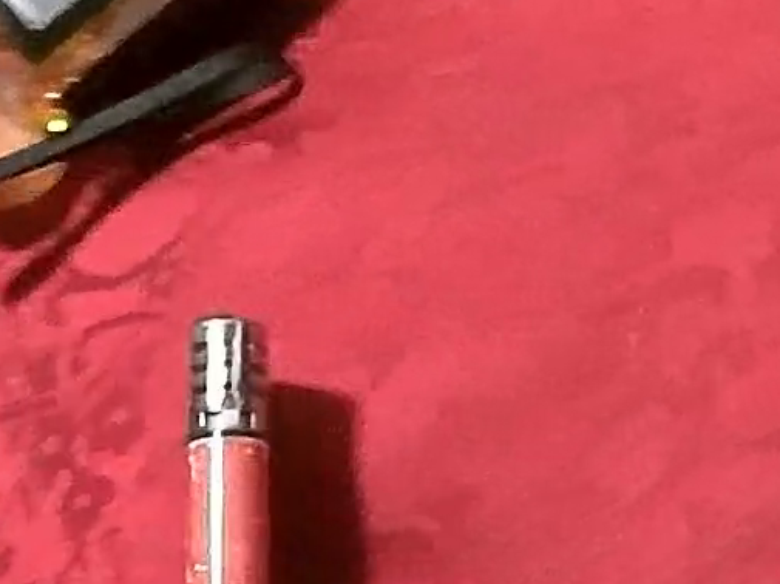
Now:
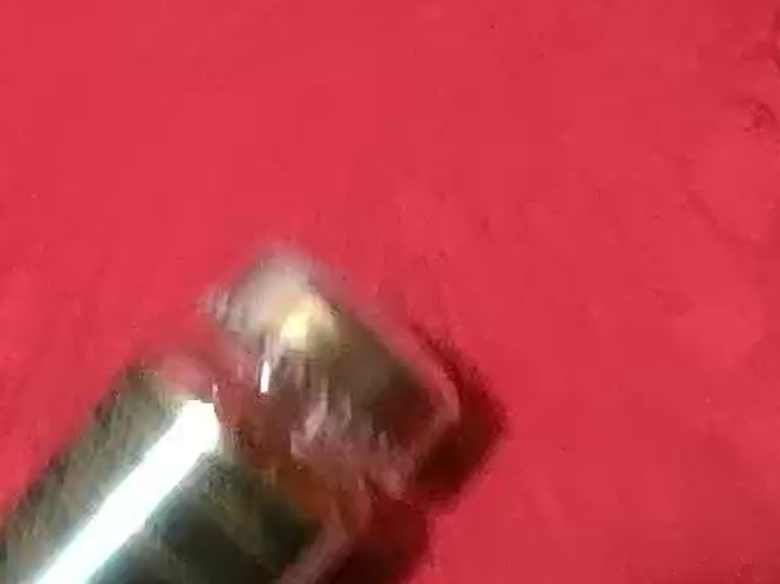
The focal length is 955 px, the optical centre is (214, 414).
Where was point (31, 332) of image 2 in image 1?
out of view
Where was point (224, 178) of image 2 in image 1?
out of view
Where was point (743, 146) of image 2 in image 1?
out of view
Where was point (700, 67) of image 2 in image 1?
out of view
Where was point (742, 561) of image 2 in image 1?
out of view
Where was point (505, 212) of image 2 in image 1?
out of view
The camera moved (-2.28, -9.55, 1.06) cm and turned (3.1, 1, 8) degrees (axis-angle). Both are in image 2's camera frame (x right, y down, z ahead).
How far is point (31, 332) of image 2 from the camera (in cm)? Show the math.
Same point in image 1: out of view, so can't triangulate
Depth ≈ 19.9 cm
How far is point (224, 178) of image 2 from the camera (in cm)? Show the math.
Same point in image 1: out of view, so can't triangulate
Depth ≈ 18.5 cm
